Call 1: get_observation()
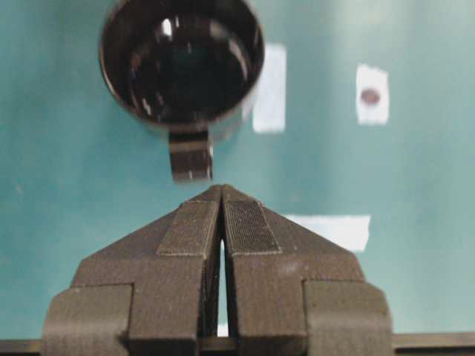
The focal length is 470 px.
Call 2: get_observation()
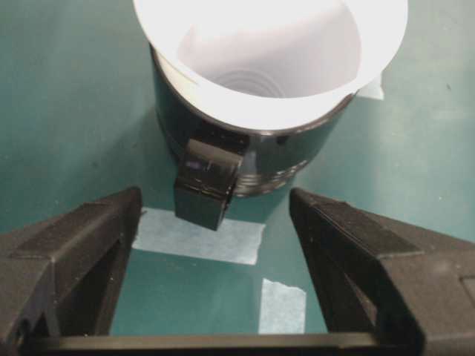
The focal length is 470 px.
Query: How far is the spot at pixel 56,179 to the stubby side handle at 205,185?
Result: 8.9 cm
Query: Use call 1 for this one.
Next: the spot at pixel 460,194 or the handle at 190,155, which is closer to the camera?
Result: the handle at 190,155
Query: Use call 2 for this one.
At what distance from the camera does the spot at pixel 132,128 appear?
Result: 20.7 cm
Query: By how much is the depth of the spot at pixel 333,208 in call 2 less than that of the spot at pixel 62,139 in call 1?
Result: 14.0 cm
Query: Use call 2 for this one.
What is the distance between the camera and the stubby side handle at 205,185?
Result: 13.4 cm
